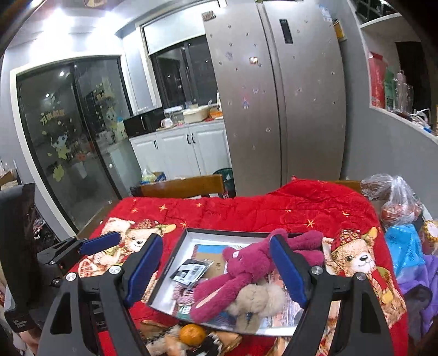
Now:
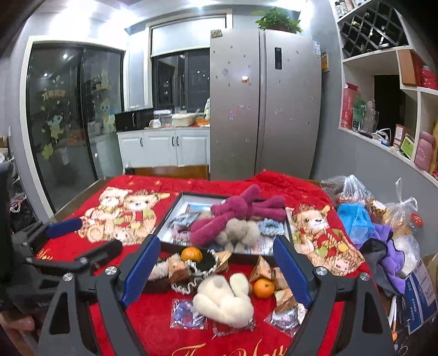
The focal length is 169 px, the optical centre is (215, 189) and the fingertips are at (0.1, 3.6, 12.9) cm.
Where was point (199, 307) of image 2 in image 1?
out of view
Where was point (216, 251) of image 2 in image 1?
[221, 334]
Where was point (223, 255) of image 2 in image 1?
[230, 341]
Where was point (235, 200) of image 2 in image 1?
[251, 256]
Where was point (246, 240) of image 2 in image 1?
[264, 313]
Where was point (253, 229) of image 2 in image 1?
[276, 296]
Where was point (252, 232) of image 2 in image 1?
[273, 302]
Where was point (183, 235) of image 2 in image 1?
[185, 298]
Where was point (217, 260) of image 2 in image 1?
[220, 349]
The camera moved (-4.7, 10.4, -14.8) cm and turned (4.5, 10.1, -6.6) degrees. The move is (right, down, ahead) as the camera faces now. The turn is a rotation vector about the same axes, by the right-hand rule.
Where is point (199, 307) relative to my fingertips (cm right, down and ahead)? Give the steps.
Match in image 1: out of view, so can't triangulate
Depth: about 20.7 cm
Right of the camera: about -2.4 cm
Down from the camera: about 17.7 cm
From the fingertips = (right, down, depth) - fingertips = (-2.4, 17.7, 20.7) - (0.1, 3.6, 12.9) = (-2.5, 14.1, 7.8) cm
Between the fingers? no
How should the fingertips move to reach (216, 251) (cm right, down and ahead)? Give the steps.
Match in image 1: (221, 334)
Lens distortion: too large to triangulate
Depth: about 31.6 cm
Right of the camera: about 0.1 cm
Down from the camera: about 12.3 cm
From the fingertips = (right, down, depth) - fingertips = (0.1, 12.3, 31.6) - (0.1, 3.6, 12.9) = (0.0, 8.7, 18.7) cm
Between the fingers? no
